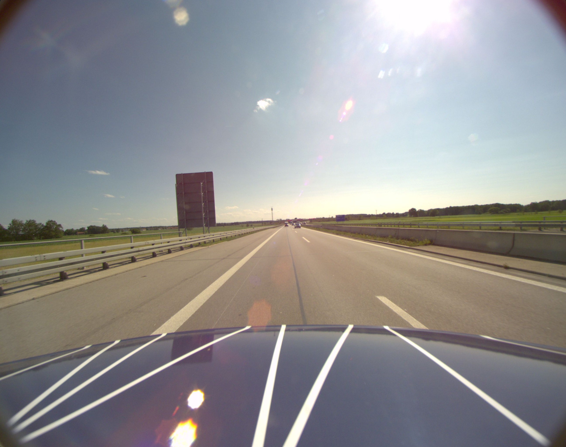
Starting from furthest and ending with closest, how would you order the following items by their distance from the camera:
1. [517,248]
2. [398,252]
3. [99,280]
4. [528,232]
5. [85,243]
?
[528,232]
[398,252]
[85,243]
[517,248]
[99,280]

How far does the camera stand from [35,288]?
18.2 feet

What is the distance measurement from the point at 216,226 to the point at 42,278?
611 inches

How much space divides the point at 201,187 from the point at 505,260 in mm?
21587

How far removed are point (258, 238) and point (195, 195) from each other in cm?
818

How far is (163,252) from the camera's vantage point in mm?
10070

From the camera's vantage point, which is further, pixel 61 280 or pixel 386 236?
pixel 386 236

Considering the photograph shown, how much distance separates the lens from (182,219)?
66.6 ft

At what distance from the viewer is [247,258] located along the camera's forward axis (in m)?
9.76

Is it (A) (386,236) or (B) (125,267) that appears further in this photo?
(A) (386,236)

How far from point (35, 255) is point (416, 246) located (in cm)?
7069

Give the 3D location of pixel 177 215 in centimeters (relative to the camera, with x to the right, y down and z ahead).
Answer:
(-1021, -101, 1899)

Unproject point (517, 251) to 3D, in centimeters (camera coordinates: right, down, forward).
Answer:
(792, 88, 674)

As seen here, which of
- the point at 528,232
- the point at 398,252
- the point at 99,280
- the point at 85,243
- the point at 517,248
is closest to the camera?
the point at 99,280

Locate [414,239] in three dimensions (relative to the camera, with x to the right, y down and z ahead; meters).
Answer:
(7.94, 0.83, 12.08)

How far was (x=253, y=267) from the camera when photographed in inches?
303

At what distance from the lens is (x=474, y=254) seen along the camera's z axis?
800cm

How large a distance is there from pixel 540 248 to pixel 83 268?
14111 millimetres

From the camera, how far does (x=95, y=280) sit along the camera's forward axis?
6.28 metres

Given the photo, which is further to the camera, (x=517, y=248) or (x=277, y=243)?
(x=277, y=243)

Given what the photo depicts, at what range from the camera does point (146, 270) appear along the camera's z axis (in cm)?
780

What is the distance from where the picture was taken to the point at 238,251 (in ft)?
41.3

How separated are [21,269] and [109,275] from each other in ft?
6.77
